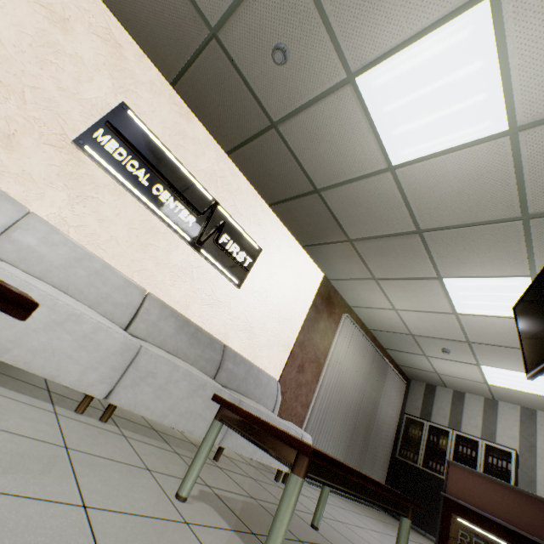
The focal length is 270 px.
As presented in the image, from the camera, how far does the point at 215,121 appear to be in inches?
138

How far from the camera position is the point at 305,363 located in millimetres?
4945

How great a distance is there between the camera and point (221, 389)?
2695 mm

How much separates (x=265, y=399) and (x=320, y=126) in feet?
11.7

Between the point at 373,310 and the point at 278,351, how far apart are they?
7.89 feet

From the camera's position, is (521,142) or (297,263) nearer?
(521,142)

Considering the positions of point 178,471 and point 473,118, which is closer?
point 178,471

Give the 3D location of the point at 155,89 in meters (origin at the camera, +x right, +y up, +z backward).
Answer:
(-1.38, 2.17, -3.24)

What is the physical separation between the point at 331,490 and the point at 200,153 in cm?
618

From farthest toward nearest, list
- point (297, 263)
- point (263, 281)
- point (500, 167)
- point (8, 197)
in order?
point (297, 263), point (263, 281), point (500, 167), point (8, 197)

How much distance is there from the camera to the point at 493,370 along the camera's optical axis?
5523 millimetres

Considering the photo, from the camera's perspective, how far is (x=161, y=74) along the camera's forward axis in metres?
3.29

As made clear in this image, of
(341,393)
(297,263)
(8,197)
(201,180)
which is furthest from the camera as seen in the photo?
(341,393)

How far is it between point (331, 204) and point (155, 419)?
3197 millimetres

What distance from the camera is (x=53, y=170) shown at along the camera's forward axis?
2557 millimetres

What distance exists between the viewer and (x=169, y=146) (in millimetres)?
3334

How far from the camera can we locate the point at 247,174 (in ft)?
13.2

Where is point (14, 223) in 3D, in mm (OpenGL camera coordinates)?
(-2077, 388, -2197)

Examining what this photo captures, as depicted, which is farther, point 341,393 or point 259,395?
point 341,393

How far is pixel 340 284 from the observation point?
17.8 ft

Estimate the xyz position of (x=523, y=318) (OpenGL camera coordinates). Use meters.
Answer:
(2.80, -0.52, -3.03)

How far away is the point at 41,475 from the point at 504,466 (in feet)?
26.1

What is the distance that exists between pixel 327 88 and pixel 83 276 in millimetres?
2869
